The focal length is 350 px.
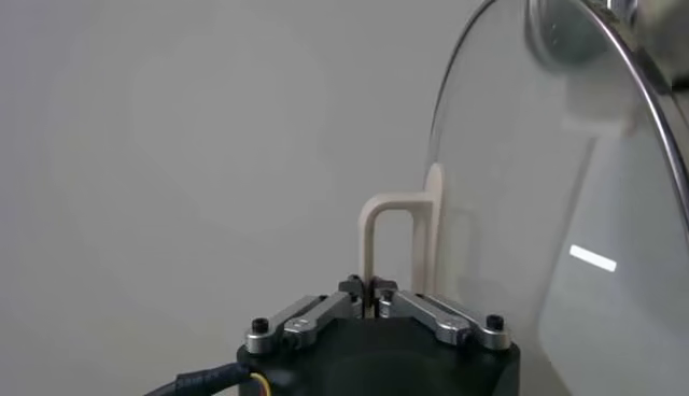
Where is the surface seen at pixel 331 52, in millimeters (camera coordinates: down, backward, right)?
(-229, -543, -26)

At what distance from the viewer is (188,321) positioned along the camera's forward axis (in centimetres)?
70.2

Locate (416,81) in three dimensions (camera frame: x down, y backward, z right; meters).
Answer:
(-0.184, -0.543, 0.105)

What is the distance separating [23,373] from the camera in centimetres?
77.7

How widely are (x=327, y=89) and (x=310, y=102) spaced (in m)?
0.034

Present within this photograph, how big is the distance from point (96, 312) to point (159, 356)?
6.19 inches

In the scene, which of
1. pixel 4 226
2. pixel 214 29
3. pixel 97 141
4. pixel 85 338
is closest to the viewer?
pixel 214 29

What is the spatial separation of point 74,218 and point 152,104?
27.8cm

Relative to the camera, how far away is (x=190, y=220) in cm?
64.3

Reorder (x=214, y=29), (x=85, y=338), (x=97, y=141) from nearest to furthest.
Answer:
(x=214, y=29) < (x=97, y=141) < (x=85, y=338)

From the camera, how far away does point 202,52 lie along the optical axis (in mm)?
560

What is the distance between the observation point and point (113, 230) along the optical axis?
0.663m

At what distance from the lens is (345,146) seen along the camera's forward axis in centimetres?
58.1

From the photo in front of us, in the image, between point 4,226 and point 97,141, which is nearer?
point 97,141

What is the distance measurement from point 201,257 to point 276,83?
34.9cm

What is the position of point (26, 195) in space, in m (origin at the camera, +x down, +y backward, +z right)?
(-0.011, -0.652, -0.599)

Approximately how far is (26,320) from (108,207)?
0.339 metres

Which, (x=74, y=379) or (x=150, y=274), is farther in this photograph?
(x=74, y=379)

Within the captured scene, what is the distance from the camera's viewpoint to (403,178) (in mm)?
585

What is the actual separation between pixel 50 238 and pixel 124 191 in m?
0.193

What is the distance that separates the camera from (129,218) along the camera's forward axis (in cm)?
65.4

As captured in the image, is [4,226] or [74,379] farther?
[74,379]

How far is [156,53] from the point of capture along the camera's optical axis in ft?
1.861
